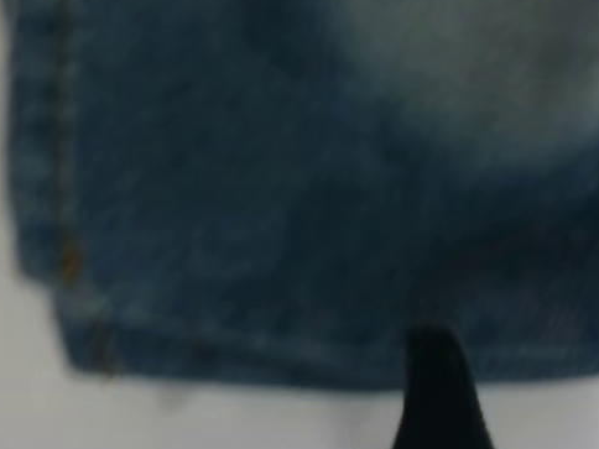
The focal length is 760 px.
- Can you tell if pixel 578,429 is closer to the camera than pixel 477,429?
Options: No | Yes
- No
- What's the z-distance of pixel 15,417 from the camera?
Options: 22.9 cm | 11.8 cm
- 22.9 cm
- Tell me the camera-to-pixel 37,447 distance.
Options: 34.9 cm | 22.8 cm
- 22.8 cm
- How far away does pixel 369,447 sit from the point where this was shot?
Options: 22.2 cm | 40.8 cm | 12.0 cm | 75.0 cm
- 22.2 cm
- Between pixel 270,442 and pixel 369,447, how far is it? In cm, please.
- 3.0 cm.
